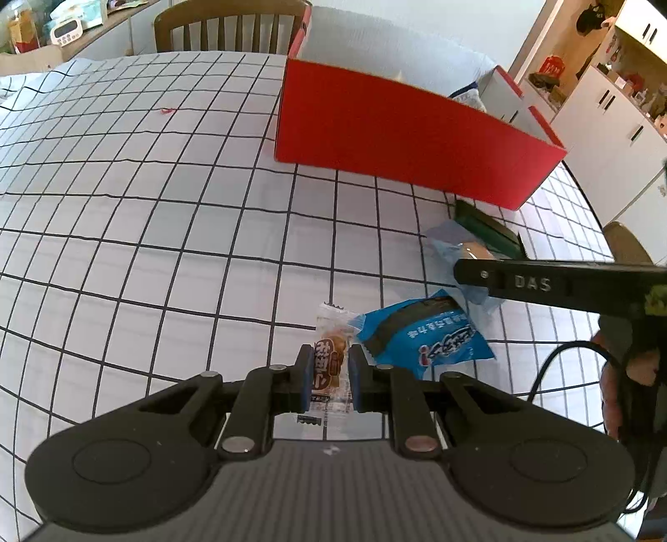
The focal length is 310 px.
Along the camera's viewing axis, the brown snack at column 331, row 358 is 143 mm out.
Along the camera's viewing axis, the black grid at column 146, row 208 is 226 mm out.
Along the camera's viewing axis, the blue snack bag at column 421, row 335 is 175 mm out.
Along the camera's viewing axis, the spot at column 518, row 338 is 238 mm out.
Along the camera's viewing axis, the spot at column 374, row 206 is 273 mm out.
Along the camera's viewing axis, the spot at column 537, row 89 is 1910 mm out.
